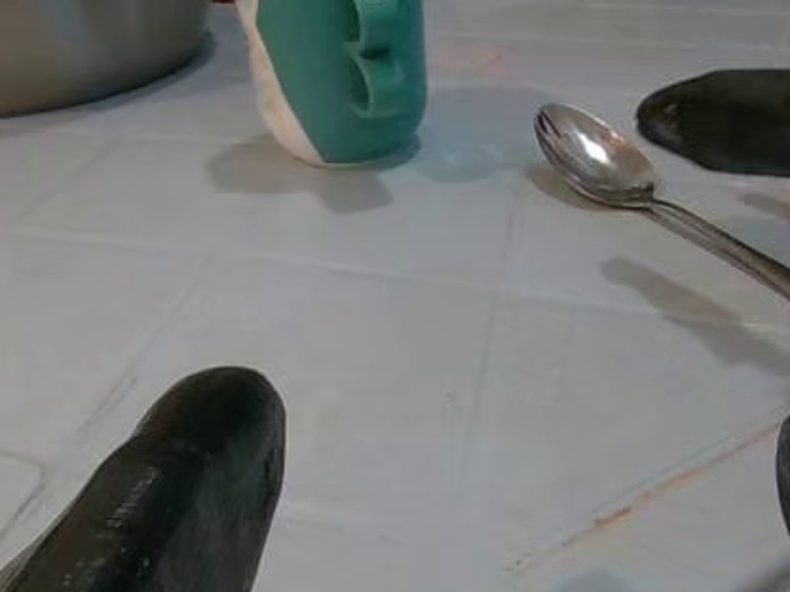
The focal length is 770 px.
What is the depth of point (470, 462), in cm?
19.5
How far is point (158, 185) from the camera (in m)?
0.342
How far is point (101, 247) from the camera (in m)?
0.298
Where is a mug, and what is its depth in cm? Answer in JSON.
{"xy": [329, 37], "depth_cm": 28.8}
